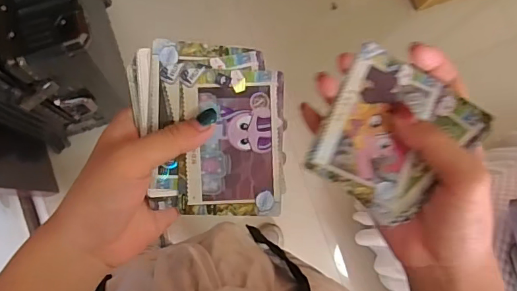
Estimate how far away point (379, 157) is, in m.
0.268
